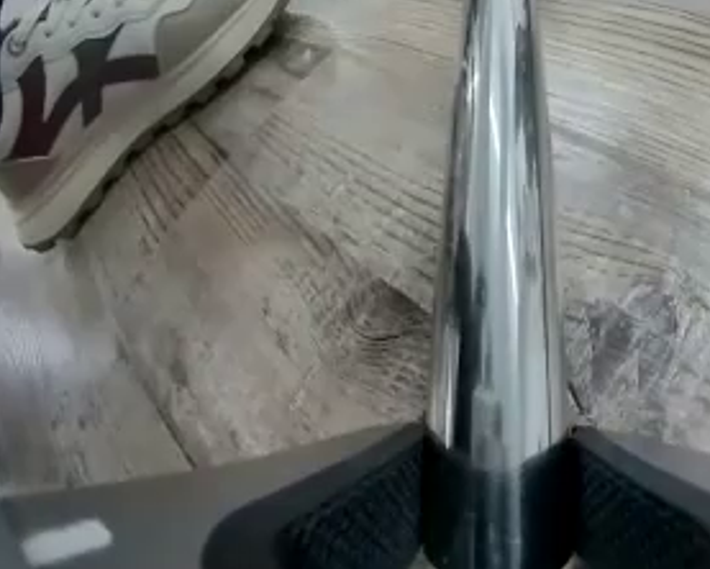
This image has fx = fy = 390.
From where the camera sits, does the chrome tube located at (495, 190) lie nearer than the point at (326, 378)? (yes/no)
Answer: Yes
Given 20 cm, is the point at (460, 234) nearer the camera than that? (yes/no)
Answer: Yes
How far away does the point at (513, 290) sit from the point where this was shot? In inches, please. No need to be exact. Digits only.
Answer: 4
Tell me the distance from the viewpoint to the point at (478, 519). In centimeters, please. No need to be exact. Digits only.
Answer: 10
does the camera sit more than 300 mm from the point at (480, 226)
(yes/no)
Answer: No
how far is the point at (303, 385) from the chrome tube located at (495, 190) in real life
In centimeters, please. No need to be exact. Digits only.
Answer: 9
